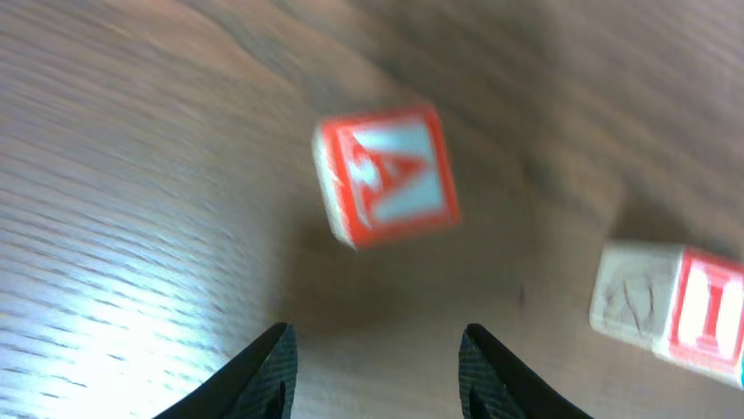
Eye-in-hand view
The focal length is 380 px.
**Question for the scene: gripper goes 3 centimeters ahead in its facing direction — is the block at (378, 150) still beyond it? (Y/N)**
N.

**Is my end effector aligned on the block at (378, 150) inside 1.8 centimeters? (Y/N)**
N.

